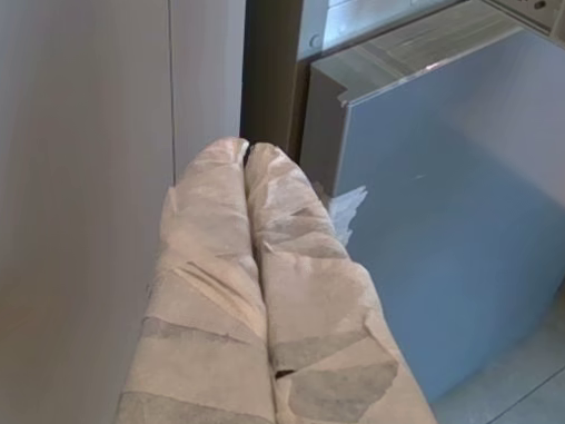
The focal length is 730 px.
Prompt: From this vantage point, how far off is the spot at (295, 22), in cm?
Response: 56.7

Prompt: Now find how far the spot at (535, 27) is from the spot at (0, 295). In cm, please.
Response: 43.5

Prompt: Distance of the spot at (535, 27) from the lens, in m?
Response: 0.502

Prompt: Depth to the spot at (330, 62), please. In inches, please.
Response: 23.0

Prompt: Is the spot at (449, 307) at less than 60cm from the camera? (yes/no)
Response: No.

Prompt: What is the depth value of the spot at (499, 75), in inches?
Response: 26.4

